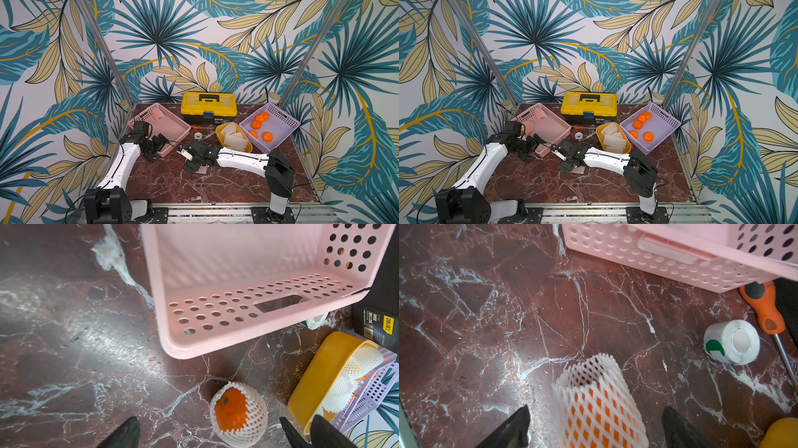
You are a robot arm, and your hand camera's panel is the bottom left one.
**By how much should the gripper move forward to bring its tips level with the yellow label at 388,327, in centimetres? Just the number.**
24.6

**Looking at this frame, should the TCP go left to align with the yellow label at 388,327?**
No.

